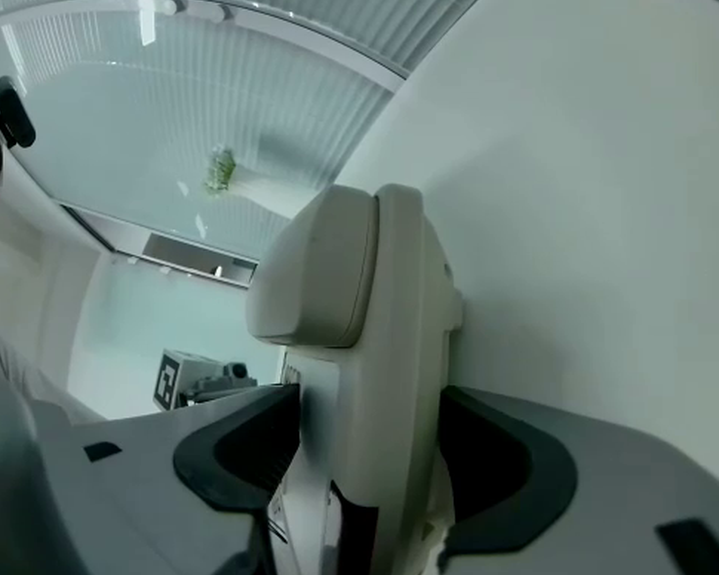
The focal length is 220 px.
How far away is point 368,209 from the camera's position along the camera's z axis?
7.1cm

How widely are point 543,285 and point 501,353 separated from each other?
3.6 cm

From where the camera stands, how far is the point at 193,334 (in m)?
1.59

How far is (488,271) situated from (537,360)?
51mm

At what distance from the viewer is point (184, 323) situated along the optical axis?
157.4cm

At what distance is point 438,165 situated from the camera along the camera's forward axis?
0.17 m

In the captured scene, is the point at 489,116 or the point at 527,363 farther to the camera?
the point at 489,116

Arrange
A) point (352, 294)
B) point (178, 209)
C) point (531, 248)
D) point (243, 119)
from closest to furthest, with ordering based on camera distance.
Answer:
1. point (352, 294)
2. point (531, 248)
3. point (243, 119)
4. point (178, 209)

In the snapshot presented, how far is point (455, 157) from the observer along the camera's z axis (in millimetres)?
146

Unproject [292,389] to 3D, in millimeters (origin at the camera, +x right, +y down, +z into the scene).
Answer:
(-27, 41, 86)

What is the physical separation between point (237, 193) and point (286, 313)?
497mm

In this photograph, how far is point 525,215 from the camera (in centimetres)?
9.3

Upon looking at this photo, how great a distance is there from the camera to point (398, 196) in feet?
0.23

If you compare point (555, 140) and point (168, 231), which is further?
point (168, 231)

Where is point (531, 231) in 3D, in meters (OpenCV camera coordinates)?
(0.082, -0.026, 0.089)

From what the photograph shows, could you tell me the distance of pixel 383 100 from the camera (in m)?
0.34

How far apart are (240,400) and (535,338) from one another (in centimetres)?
11.6

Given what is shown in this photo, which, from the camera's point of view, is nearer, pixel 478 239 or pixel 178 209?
pixel 478 239

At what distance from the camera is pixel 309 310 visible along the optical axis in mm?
62

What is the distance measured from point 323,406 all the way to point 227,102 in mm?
583

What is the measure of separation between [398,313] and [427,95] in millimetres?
269

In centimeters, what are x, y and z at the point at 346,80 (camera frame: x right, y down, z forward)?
(-2.7, -37.1, 31.1)

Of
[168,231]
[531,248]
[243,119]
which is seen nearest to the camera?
[531,248]
